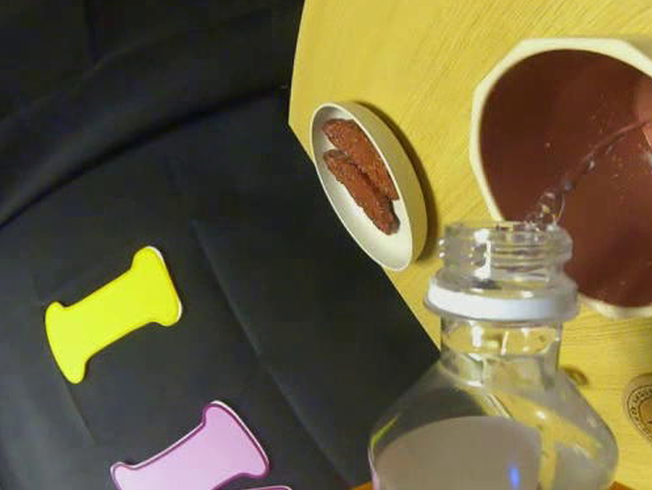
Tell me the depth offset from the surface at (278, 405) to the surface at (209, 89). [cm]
Approximately 23.4 cm.

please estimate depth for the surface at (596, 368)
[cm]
The surface at (596, 368) sits about 26.8 cm away.

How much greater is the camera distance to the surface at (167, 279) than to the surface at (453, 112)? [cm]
About 47.0 cm further away.

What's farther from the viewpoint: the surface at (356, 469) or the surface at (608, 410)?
The farther one is the surface at (356, 469).

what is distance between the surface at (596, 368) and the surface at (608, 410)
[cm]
That's roughly 5.5 cm.

